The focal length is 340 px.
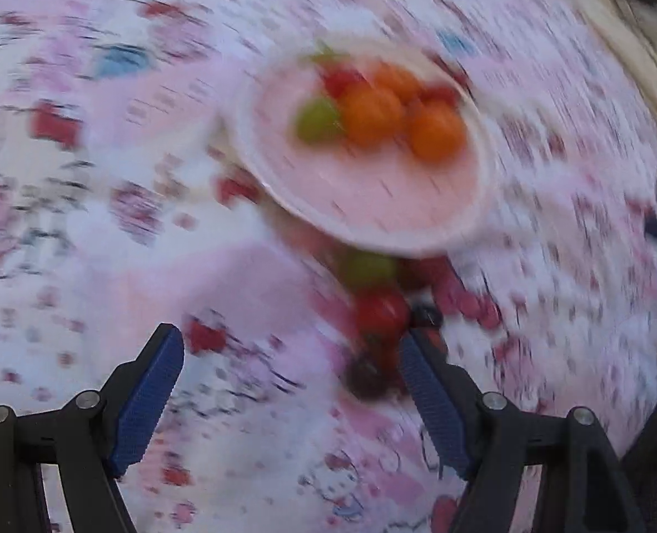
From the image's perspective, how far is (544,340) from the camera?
20.5 cm

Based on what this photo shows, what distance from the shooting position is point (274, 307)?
17.8 cm

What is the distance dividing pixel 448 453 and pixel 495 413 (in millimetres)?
15

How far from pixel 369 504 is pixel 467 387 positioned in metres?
0.10

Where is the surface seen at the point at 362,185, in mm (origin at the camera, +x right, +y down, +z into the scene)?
(23, -53, 223)

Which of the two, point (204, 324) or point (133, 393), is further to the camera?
point (204, 324)

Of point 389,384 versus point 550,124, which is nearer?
point 389,384

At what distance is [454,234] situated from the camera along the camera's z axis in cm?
19.6

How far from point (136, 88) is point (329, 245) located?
17.2cm

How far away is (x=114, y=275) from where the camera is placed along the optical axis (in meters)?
0.15

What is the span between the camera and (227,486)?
140 millimetres

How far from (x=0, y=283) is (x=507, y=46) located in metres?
0.52

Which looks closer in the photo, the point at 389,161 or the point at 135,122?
the point at 135,122

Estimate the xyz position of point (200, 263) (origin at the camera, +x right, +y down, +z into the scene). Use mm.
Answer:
(-64, -1, 166)

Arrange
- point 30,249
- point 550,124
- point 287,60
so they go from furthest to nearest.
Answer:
point 550,124 > point 287,60 > point 30,249

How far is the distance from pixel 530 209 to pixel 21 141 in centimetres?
37.6

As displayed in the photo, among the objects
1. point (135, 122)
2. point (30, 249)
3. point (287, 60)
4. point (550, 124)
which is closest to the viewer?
point (30, 249)

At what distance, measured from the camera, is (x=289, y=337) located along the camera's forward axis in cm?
17.9

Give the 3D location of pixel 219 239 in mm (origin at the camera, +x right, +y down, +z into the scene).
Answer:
(-57, -14, 173)

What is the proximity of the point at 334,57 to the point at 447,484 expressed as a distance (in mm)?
310

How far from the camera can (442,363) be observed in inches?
3.72

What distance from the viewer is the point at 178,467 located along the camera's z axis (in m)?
0.14

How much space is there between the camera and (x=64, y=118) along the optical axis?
0.521 feet
